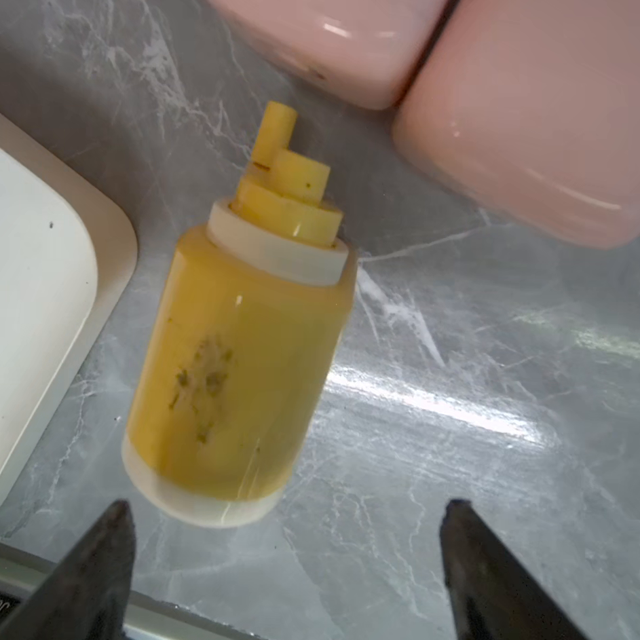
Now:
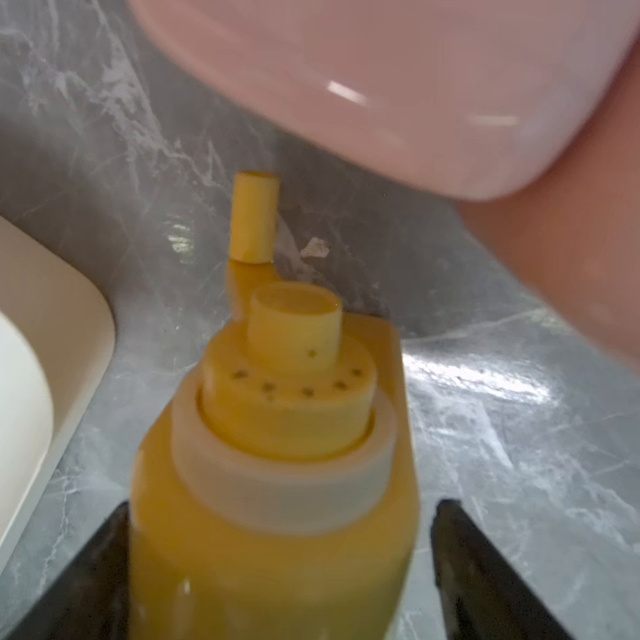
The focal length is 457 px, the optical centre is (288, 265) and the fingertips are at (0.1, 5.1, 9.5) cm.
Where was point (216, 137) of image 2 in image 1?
[225, 98]
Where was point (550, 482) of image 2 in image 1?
[472, 376]
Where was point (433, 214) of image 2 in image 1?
[382, 159]
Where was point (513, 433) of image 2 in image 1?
[444, 334]
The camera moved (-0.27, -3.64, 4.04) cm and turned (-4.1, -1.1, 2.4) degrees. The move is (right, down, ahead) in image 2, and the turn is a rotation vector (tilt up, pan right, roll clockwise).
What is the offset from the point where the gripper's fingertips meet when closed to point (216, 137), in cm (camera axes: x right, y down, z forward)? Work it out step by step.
Same point in image 1: (225, 98)
Lens distortion: small, but non-square pixels can throw off triangulation
Estimated depth: about 12.8 cm
Right of the camera: about -2.0 cm
Down from the camera: about -3.3 cm
Offset = (right, down, depth) - fingertips = (-2.0, -3.3, 12.8) - (0.1, 5.1, 9.5) = (-2.1, -8.4, 3.3) cm
Would the fingertips close on that exact spot? no
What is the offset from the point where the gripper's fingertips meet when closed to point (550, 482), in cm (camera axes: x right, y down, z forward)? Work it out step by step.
Same point in image 1: (472, 376)
Lens distortion: small
Without the rotation = (472, 376) rotated by (4.1, 1.1, -2.4) degrees = (483, 335)
Shift in y = 335 - 482 = -147 px
Pixels from centre = 335 - 265 = 70 px
Depth = (focal length * move down - pixels from centre * move ahead) / shift = (457 * (-3.64) - 70 * 4.04) / (-147) = (-1663.48 - 282.8) / (-147) = -1946.28 / (-147) = 13.2 cm
Right of the camera: about 7.6 cm
Down from the camera: about 5.9 cm
Offset = (right, down, depth) - fingertips = (7.6, 5.9, 13.2) - (0.1, 5.1, 9.5) = (7.5, 0.8, 3.7) cm
Would the fingertips close on that exact spot? no
